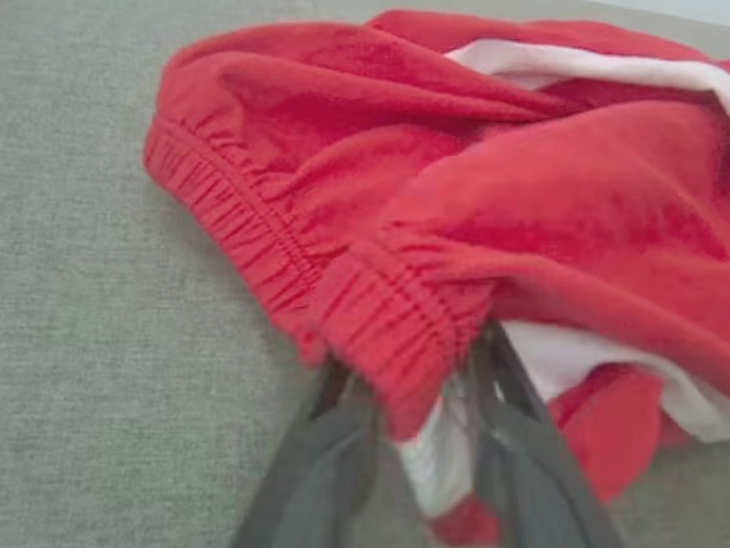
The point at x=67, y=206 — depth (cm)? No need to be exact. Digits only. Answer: 19
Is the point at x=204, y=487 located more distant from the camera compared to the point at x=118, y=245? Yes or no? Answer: No.
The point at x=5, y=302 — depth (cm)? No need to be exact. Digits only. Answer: 16
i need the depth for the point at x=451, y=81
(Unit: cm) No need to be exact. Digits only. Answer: 20
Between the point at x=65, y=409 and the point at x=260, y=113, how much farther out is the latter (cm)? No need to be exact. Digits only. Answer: 3
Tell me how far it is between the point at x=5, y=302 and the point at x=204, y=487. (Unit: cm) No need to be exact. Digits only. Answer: 7
